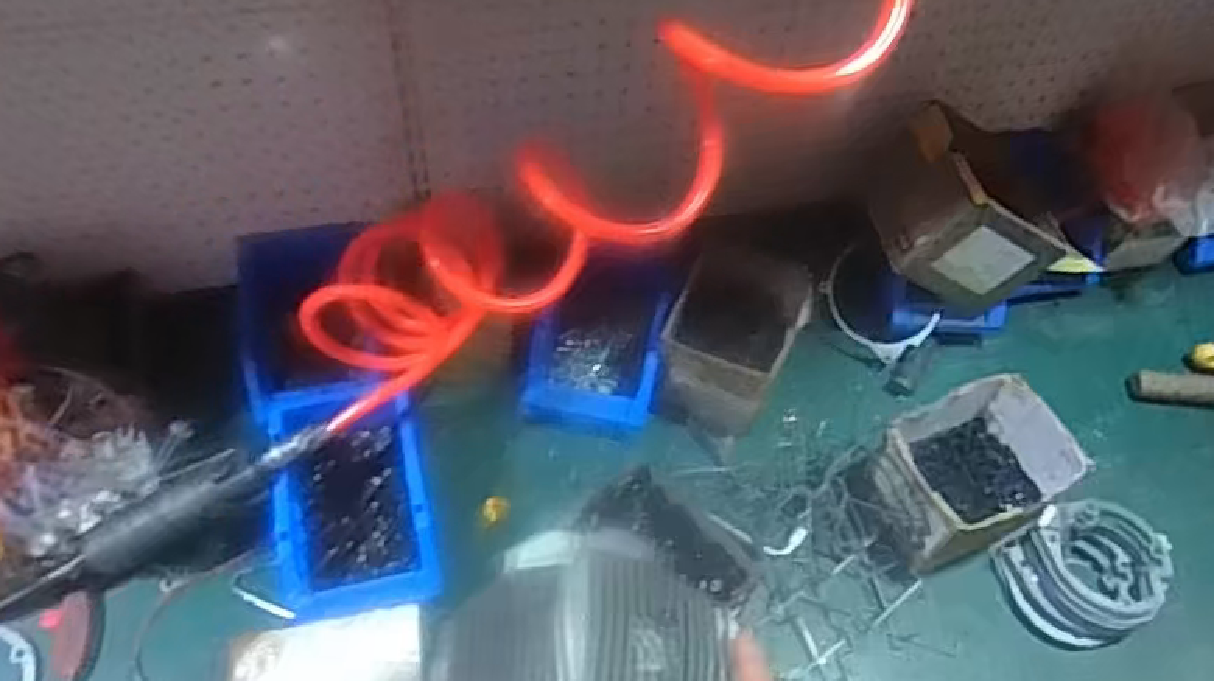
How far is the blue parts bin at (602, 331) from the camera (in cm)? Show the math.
Endpoints: (609, 255), (609, 430)
Physical size ≈ 16.6 cm
Size in the image = 430 − 255 = 175 px
Focal length ≈ 920 px
Distance = focal length × physical size / size in the image = 920 × 16.6 / 175 = 87.3 cm
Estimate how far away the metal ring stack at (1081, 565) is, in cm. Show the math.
Endpoints: (990, 566), (1173, 566)
Physical size ≈ 15.6 cm
Size in the image = 1173 − 990 = 183 px
Distance = focal length × physical size / size in the image = 920 × 15.6 / 183 = 78.4 cm
